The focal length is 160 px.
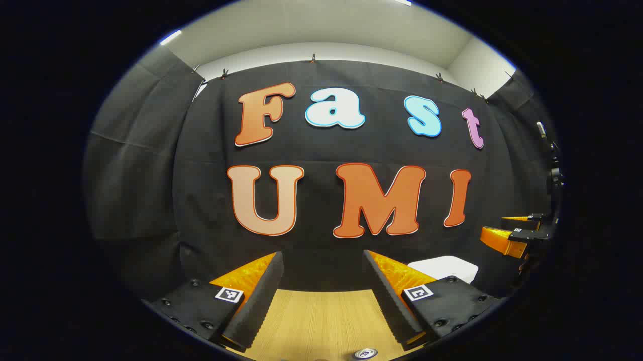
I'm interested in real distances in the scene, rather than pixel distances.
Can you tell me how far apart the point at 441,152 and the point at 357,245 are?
1.754 feet

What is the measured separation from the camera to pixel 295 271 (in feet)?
1.833

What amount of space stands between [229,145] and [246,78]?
45.1 centimetres

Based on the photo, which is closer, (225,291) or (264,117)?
(225,291)

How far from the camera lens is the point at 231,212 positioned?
0.608m

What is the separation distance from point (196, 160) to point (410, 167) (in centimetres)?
91.3

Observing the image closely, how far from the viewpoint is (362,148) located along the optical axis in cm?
55.1

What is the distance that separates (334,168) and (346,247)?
1.120 feet

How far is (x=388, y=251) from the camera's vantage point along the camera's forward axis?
1.704ft

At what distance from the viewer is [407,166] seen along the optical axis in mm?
509

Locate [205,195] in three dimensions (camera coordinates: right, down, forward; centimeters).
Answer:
(-52.4, 5.9, 58.7)

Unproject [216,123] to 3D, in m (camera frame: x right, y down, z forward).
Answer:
(-0.526, -0.345, 0.624)

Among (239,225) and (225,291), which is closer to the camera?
(225,291)

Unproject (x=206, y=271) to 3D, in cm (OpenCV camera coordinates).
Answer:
(-58.0, 50.2, 53.8)

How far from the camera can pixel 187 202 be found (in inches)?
21.34

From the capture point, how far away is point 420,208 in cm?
49.1

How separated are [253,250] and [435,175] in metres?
0.793

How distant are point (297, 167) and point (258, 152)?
7.20 inches

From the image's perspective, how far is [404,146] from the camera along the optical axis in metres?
0.524

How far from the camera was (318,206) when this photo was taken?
0.556 metres
